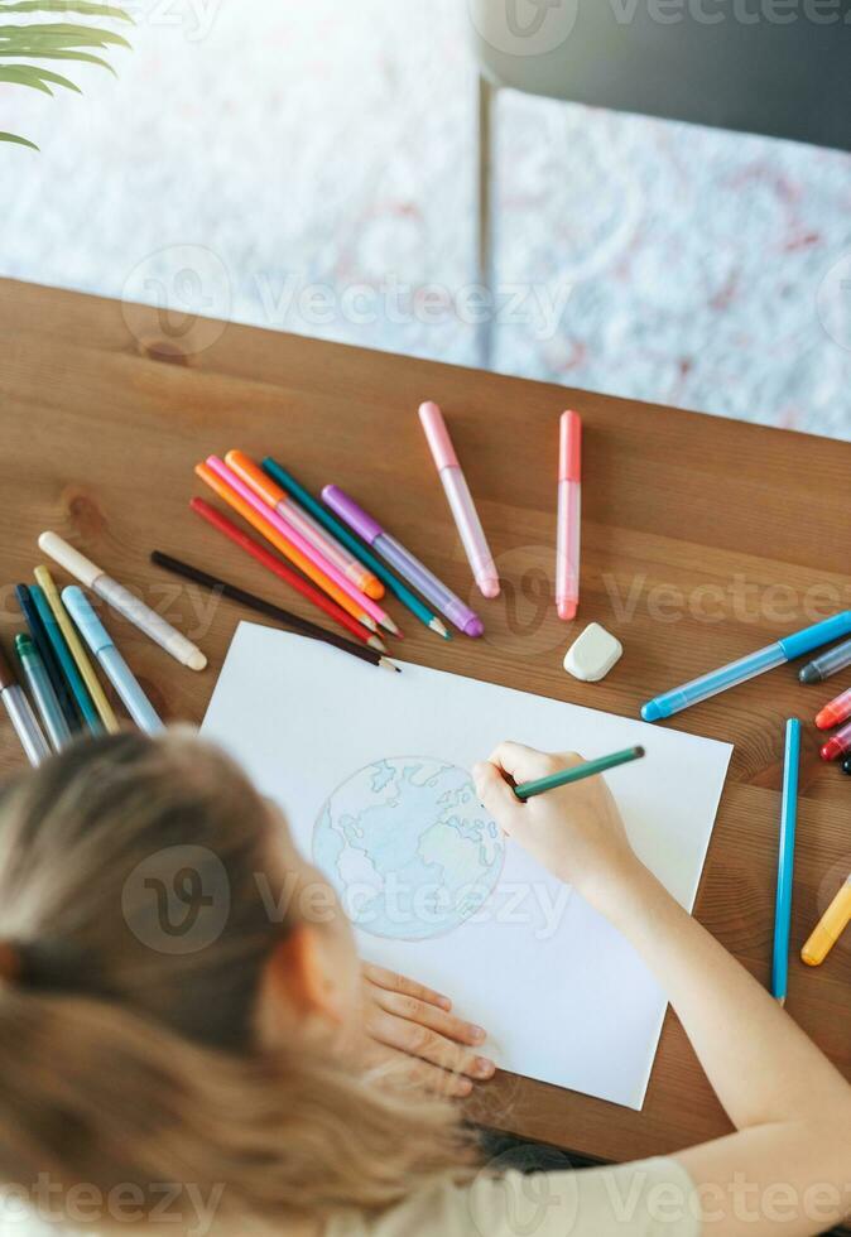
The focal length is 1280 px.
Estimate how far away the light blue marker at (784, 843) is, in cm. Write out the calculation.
Edge pixels: (793, 718), (779, 1002)
Physical size across the view ≈ 17.6 cm
Size in pixels = √((793 - 779)² + (1002 - 718)²) = 284 px
Depth = focal length · physical size / size in pixels = 1280 · 17.6 / 284 = 79.3 cm
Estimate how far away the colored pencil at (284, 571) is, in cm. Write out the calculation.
Edge pixels: (190, 505), (382, 655)
Physical size across the view ≈ 16.8 cm
Size in pixels = √((382 - 190)² + (655 - 505)²) = 244 px
Depth = focal length · physical size / size in pixels = 1280 · 16.8 / 244 = 88.1 cm
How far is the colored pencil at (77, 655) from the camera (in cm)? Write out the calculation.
Edge pixels: (38, 566), (113, 730)
Physical size across the view ≈ 12.1 cm
Size in pixels = √((113 - 38)² + (730 - 566)²) = 180 px
Depth = focal length · physical size / size in pixels = 1280 · 12.1 / 180 = 86.0 cm
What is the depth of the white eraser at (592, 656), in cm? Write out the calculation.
Edge pixels: (610, 633), (574, 678)
Physical size across the view ≈ 3.8 cm
Size in pixels = √((610 - 574)² + (678 - 633)²) = 58 px
Depth = focal length · physical size / size in pixels = 1280 · 3.8 / 58 = 83.9 cm
